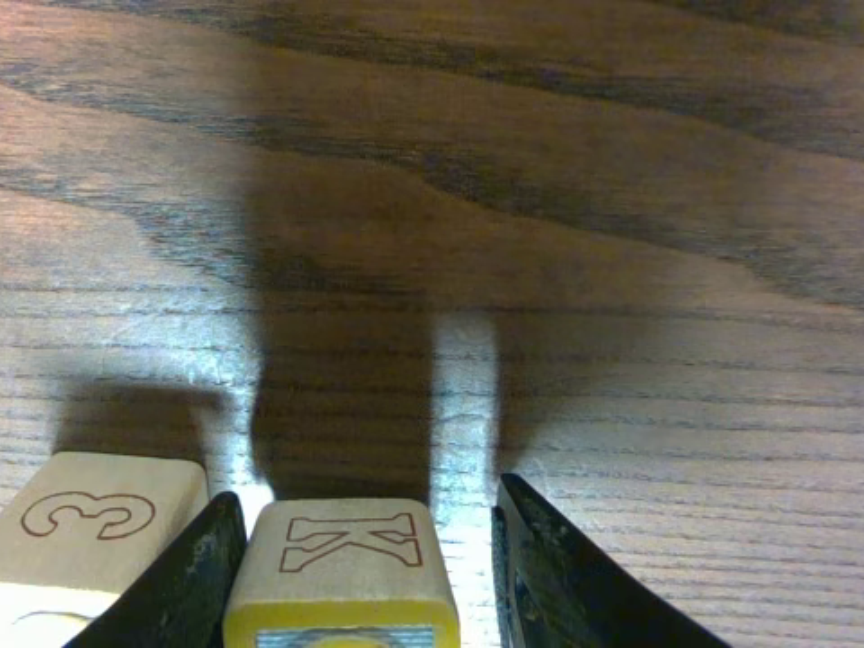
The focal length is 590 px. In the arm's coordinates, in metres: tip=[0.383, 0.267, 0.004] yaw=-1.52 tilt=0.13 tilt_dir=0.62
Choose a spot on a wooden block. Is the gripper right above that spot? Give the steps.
Wooden block: pixel (342, 582)
Going straight down, the gripper lands at: (352, 535)
Gap right in the picture: about 0.000 m
Gap up in the picture: about 0.004 m
Picture right, in the arm's axes = (cos(yaw), sin(yaw)) = (cos(-1.52), sin(-1.52)) = (0.051, -0.999)
Picture up, in the arm's axes = (-sin(yaw), cos(yaw)) = (0.999, 0.051)
Move = gap right * picture right + gap up * picture up = 0.000 * (0.051, -0.999) + 0.004 * (0.999, 0.051) = (0.004, 0.000) m
Target = tip + move = (0.383, 0.267) + (0.004, 0.000) = (0.387, 0.267) m
Distance to move = sqrt(0.004^2 + 0.000^2) = 0.004 m
Lined up (within 0.02 m)? 0.004 < 0.02, so yes
